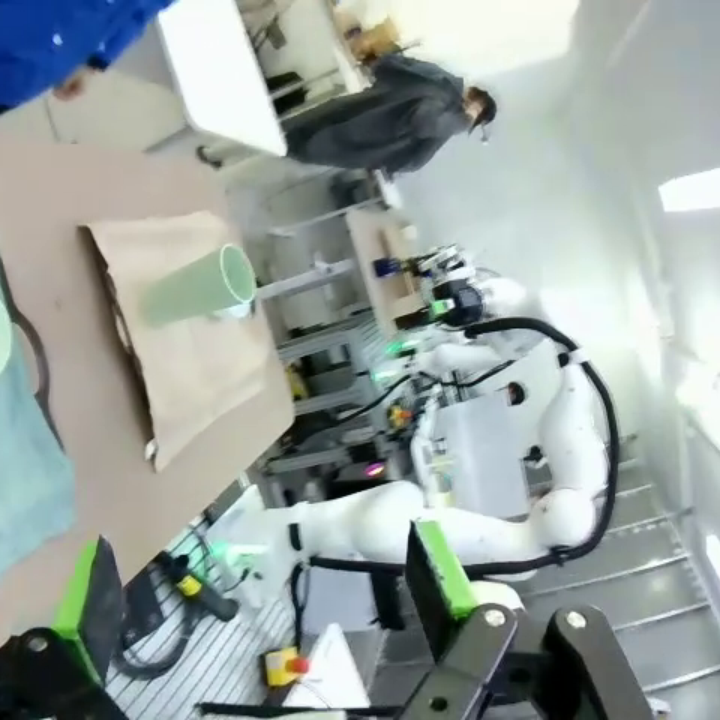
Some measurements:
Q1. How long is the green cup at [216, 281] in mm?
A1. 173

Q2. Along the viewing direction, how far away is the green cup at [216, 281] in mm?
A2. 727

